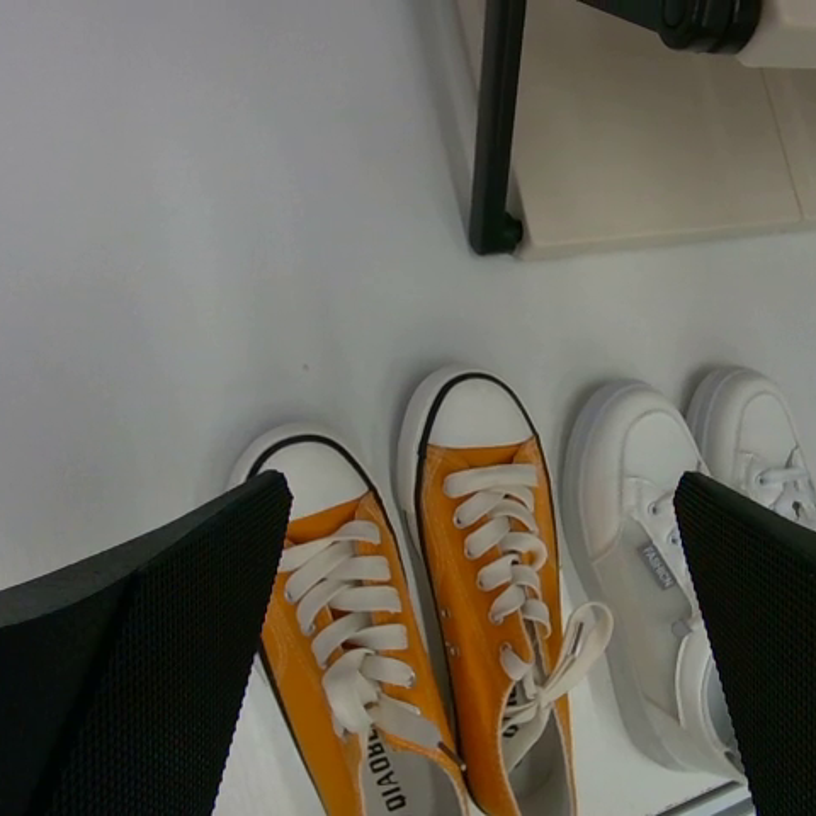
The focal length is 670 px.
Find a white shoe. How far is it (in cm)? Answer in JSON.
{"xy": [633, 449], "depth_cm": 39.4}
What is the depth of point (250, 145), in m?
0.382
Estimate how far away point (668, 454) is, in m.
0.398
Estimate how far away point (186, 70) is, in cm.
37.5
